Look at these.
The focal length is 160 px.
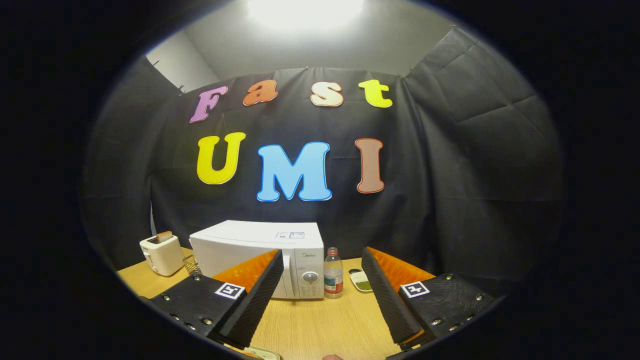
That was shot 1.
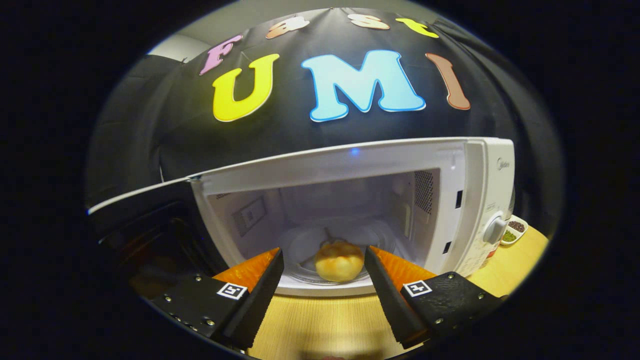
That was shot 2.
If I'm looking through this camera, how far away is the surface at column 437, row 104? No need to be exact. 366mm
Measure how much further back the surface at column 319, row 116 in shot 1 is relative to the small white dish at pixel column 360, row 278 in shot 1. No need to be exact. 245mm
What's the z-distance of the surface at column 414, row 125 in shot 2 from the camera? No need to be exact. 403mm
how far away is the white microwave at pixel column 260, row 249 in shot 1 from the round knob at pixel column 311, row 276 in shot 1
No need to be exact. 154mm
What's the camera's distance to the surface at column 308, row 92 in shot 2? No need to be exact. 426mm
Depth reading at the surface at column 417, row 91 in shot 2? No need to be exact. 367mm
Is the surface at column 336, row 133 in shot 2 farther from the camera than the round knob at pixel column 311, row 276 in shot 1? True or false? True
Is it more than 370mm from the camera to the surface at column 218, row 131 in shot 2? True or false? True
